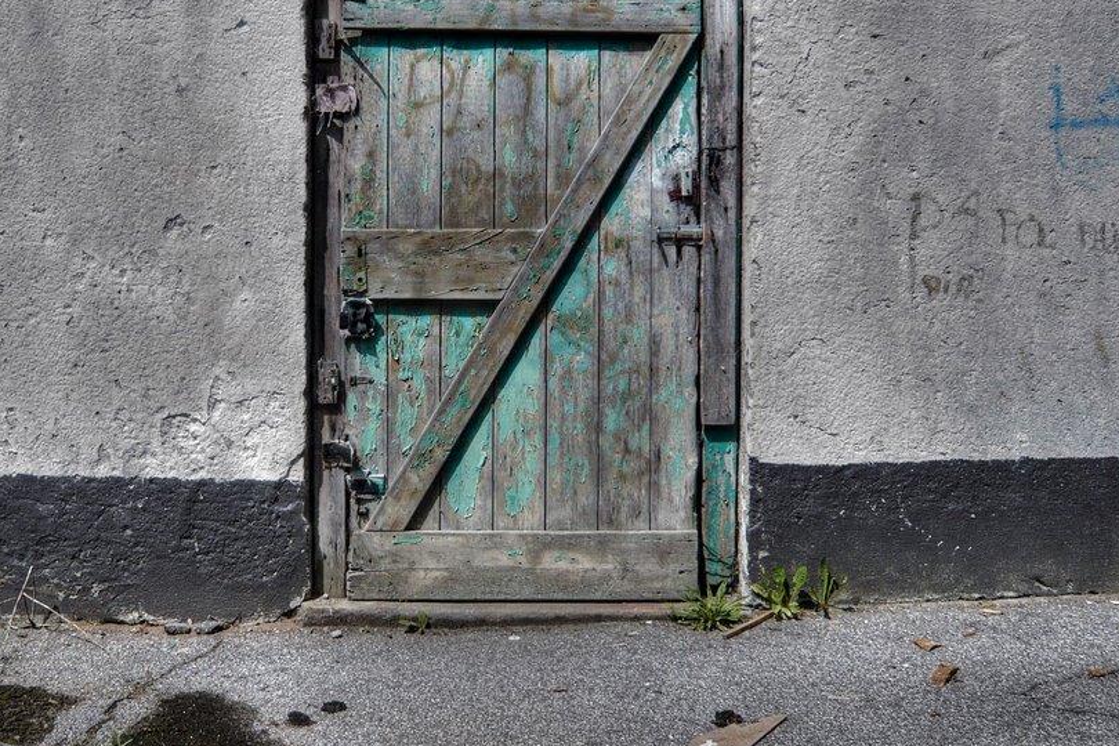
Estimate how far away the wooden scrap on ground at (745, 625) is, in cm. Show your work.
Edges: (723, 637), (772, 612)
True size: about 18.5 cm
Size in pixels = sqrt((772 - 723)^2 + (637 - 612)^2) = 55 px
Focal length: about 1060 px
Distance = focal length * true size / size in pixels = 1060 * 18.5 / 55 = 356.5 cm
